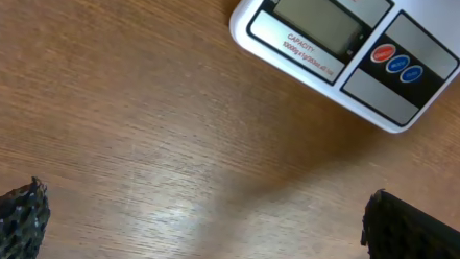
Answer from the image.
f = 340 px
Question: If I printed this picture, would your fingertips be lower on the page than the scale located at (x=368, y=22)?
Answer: yes

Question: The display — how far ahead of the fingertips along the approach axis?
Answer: 10.4 cm

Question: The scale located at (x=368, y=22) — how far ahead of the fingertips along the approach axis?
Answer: 11.3 cm

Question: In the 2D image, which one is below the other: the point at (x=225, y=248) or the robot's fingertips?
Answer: the point at (x=225, y=248)

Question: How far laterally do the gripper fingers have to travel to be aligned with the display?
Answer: 5.0 cm right

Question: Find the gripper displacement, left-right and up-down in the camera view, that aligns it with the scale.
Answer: 8.7 cm right, 2.2 cm up

